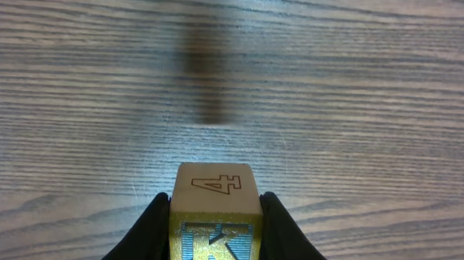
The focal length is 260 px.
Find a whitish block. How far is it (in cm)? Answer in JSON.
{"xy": [215, 208], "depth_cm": 8.2}
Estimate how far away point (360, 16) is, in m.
0.132
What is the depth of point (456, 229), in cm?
17.7
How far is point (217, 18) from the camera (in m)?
0.131
